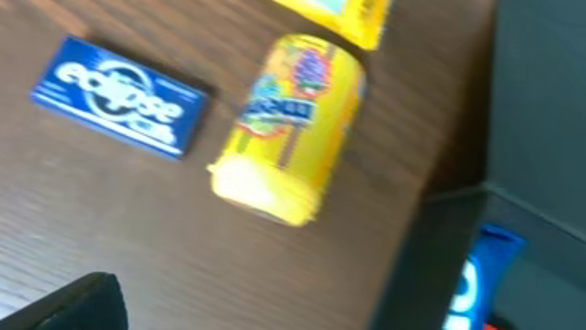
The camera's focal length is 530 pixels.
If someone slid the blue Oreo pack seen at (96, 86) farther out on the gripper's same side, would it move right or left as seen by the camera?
left
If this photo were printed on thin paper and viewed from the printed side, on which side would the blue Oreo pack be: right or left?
left
